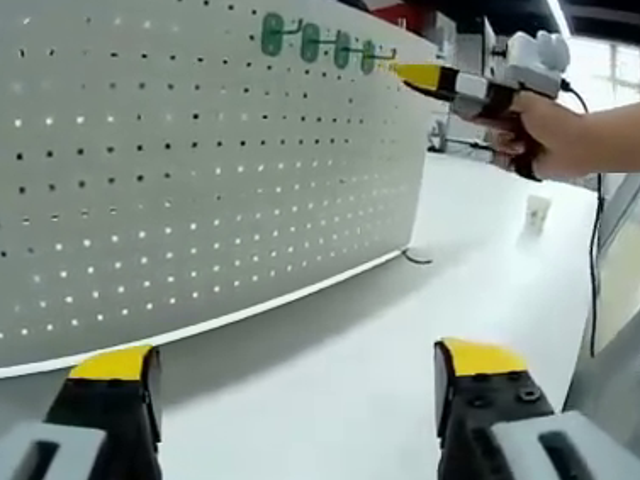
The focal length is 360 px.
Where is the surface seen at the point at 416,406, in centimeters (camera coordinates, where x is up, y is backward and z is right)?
(-16.1, -31.0, 9.3)

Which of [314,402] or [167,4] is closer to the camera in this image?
[167,4]

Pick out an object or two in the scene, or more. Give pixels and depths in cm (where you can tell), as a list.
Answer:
- white pegboard mounting plate [134, 138]: 25.5 cm
- white table [306, 411]: 29.7 cm
- cable [593, 260]

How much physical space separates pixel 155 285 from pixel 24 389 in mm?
177

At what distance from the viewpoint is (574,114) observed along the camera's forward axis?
0.29m

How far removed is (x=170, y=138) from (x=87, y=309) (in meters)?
0.18

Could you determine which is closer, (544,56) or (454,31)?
(544,56)

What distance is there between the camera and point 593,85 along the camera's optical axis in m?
3.91

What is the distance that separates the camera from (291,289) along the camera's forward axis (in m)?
0.46

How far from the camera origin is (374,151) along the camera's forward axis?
0.49 metres

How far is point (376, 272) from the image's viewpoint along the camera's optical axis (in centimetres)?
57.0

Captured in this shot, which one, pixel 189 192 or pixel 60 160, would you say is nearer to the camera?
pixel 60 160

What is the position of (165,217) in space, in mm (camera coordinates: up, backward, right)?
(17, -303, -139)

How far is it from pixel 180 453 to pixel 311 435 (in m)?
0.11

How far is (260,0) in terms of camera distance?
11.09 inches

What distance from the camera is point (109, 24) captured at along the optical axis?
0.20 meters

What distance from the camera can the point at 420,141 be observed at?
1.873ft

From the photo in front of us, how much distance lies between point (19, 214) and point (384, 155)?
18.06 inches
